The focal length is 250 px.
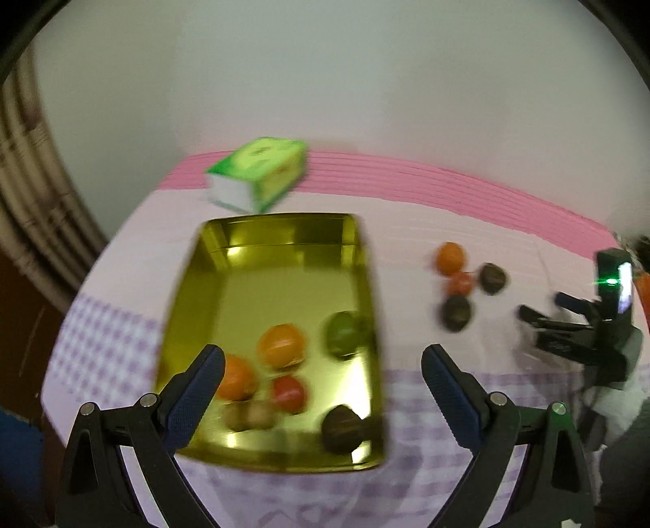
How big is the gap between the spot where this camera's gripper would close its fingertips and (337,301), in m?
0.121

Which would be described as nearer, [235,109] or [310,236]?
[310,236]

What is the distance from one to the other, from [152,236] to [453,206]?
0.472 metres

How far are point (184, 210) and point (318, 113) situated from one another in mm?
291

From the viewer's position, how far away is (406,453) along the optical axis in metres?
0.160

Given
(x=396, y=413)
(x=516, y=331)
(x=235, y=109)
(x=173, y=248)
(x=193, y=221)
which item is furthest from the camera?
(x=235, y=109)

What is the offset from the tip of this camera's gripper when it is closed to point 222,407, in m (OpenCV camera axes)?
(-0.080, 0.070, 0.037)

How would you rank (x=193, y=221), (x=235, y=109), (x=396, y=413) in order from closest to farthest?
(x=396, y=413) < (x=193, y=221) < (x=235, y=109)

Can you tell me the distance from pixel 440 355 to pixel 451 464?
0.153 meters

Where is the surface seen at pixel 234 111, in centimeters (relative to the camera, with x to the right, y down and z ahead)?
(-17.7, -32.8, 39.8)

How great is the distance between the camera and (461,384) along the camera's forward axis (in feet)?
0.242

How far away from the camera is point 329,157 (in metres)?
0.433

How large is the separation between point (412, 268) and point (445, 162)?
292 mm

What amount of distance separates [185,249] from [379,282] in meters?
0.249

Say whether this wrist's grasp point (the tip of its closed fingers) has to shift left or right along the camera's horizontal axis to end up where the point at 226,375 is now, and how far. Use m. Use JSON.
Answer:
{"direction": "left", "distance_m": 0.075}

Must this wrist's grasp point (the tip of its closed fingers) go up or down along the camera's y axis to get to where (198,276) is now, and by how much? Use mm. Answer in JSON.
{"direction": "up", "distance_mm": 34}

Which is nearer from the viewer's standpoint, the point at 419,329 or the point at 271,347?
the point at 271,347

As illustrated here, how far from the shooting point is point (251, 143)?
350mm

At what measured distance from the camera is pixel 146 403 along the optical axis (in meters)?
0.060

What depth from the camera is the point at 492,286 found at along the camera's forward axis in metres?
0.244

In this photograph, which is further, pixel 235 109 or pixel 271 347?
pixel 235 109

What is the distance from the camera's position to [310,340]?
8.87 inches

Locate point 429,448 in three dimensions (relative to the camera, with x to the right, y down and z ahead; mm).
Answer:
(90, 145, 161)

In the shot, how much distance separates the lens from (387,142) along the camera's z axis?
415mm

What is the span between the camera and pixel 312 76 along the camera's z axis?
33.3cm

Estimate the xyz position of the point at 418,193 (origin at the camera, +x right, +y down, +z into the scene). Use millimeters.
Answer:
(152, -132, 366)

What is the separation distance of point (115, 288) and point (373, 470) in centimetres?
37.0
